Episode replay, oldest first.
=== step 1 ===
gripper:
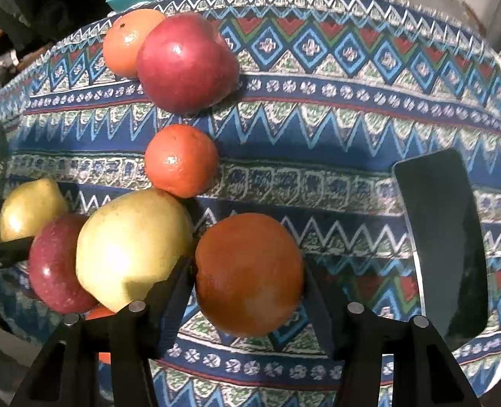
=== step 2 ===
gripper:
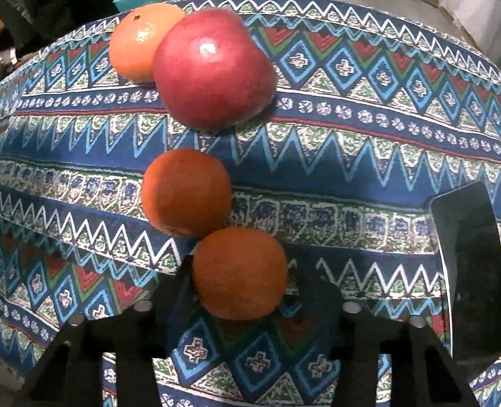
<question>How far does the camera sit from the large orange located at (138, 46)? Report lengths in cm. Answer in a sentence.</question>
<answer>The camera depth at the large orange located at (138, 46) is 11.4 centimetres.</answer>
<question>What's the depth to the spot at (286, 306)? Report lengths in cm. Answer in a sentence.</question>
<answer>The spot at (286, 306) has a depth from the camera of 12.1 centimetres.</answer>
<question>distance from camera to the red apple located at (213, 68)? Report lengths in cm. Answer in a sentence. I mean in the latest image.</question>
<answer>The red apple located at (213, 68) lies at roughly 9.1 centimetres from the camera.</answer>
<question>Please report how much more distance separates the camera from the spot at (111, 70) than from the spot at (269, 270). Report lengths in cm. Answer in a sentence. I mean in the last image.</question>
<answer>Relative to the spot at (269, 270), the spot at (111, 70) is further back by 6.7 centimetres.</answer>
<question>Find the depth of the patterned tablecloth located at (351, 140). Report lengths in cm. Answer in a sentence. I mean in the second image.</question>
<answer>The photo places the patterned tablecloth located at (351, 140) at a depth of 14.2 centimetres.</answer>
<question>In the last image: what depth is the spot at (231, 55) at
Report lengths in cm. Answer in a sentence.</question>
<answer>Along the camera's viewing axis, the spot at (231, 55) is 8.9 centimetres out.</answer>
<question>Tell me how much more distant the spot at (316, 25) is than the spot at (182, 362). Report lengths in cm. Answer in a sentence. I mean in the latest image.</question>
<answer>The camera's distance to the spot at (316, 25) is greater than its distance to the spot at (182, 362) by 3.2 centimetres.</answer>
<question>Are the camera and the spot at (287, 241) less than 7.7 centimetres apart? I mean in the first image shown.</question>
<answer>No.</answer>
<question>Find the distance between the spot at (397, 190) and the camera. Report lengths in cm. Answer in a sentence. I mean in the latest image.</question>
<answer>Seen from the camera, the spot at (397, 190) lies at a depth of 13.2 centimetres.</answer>
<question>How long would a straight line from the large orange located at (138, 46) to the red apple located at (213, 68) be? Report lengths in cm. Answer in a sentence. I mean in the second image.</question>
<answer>Between the large orange located at (138, 46) and the red apple located at (213, 68), the distance is 7.3 centimetres.</answer>
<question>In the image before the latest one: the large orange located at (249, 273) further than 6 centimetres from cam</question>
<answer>Yes.</answer>
